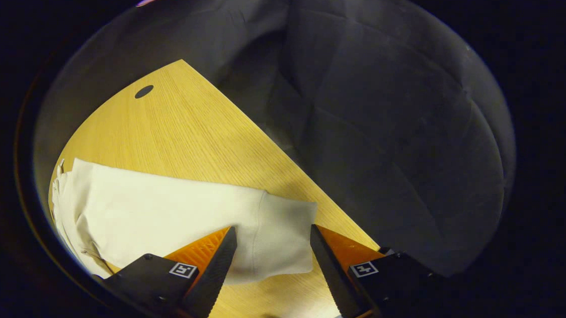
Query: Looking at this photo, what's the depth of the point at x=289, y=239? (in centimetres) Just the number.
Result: 13.5
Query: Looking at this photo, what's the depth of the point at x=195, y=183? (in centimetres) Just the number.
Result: 15.1
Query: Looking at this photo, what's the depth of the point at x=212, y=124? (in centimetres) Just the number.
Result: 19.3
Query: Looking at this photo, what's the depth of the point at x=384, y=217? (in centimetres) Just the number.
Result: 47.5
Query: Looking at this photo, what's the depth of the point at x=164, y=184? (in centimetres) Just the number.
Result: 14.5
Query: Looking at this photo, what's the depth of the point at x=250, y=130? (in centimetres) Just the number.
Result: 19.3
